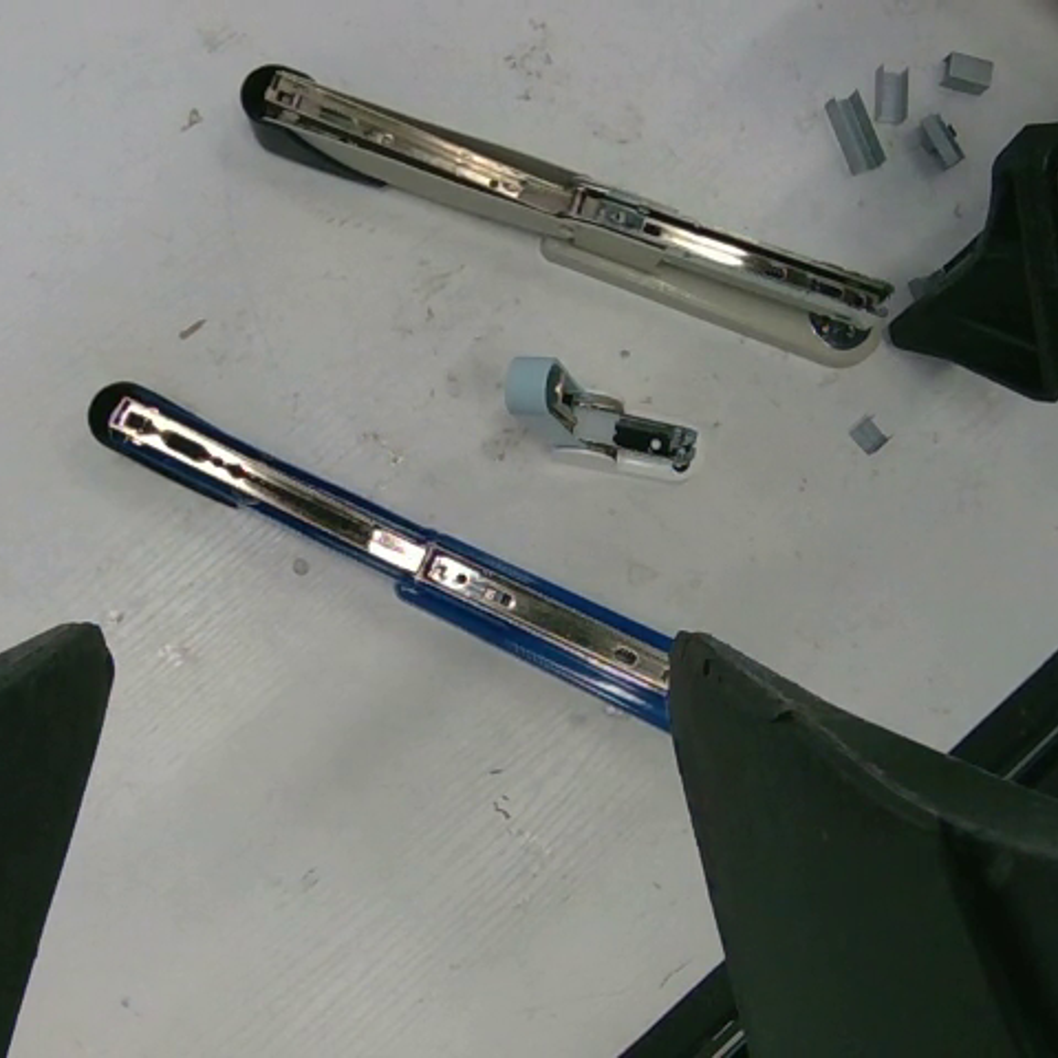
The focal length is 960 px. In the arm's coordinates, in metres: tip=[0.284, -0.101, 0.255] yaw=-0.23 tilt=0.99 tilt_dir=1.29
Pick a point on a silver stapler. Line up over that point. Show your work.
Silver stapler: at (763, 292)
Where the gripper would land: (359, 641)
Gap right in the image ≈ 0.167 m
Gap up in the image ≈ 0.148 m
Image right, in the arm's axes = (cos(yaw), sin(yaw)) = (cos(-0.23), sin(-0.23)) = (0.974, -0.228)
Image up, in the arm's axes = (-sin(yaw), cos(yaw)) = (0.228, 0.974)
Move = gap right * image right + gap up * image up = 0.167 * (0.974, -0.228) + 0.148 * (0.228, 0.974) = (0.196, 0.106) m
Target = tip + move = (0.284, -0.101) + (0.196, 0.106) = (0.480, 0.005) m
Distance to move = sqrt(0.196^2 + 0.106^2) = 0.223 m
Lined up before the move (within 0.02 m)? 0.223 >= 0.02, so no
